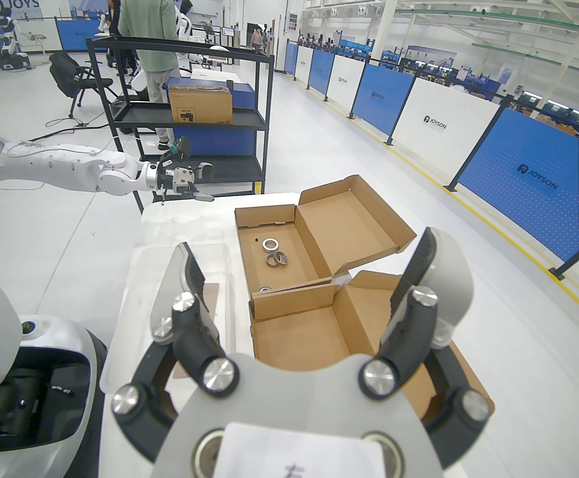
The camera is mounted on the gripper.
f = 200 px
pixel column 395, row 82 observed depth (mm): 3138
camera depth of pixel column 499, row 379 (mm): 1027
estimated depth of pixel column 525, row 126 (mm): 1928
